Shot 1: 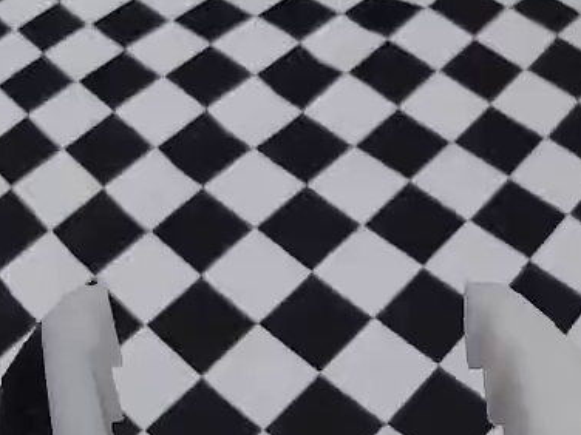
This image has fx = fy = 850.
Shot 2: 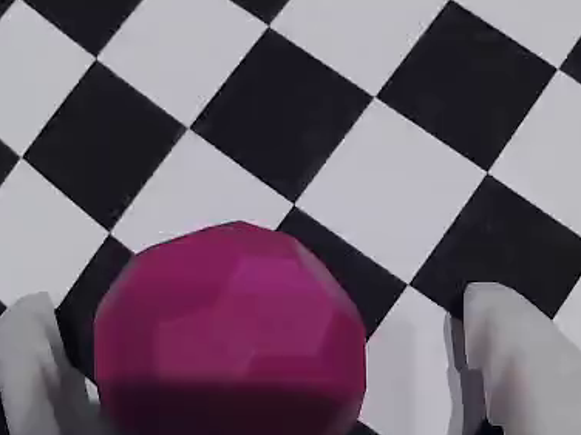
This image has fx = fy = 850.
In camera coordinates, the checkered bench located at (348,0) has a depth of 12.9 centimeters.
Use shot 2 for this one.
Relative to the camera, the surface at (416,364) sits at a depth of 11.8 centimeters.
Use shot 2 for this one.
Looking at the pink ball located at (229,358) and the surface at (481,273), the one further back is the surface at (481,273).
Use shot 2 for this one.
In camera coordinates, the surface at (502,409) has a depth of 9.6 centimeters.
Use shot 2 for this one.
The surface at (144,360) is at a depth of 9.1 centimeters.
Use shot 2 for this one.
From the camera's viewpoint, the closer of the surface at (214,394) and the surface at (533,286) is the surface at (214,394).
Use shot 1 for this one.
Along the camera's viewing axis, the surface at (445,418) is 19.2 centimeters out.
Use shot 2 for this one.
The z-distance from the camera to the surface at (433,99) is 12.5 centimeters.
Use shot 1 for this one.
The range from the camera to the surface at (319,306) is 21.1 centimeters.
